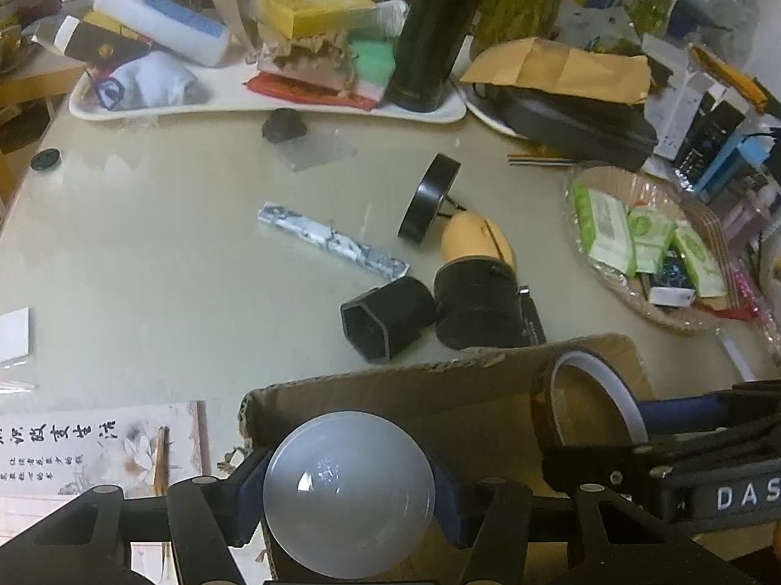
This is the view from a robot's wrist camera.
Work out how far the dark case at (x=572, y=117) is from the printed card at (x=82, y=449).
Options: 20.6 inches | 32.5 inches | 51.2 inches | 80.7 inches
20.6 inches
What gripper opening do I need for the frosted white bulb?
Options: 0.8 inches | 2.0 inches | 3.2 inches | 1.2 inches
2.0 inches
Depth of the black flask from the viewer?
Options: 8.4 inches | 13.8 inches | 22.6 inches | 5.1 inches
13.8 inches
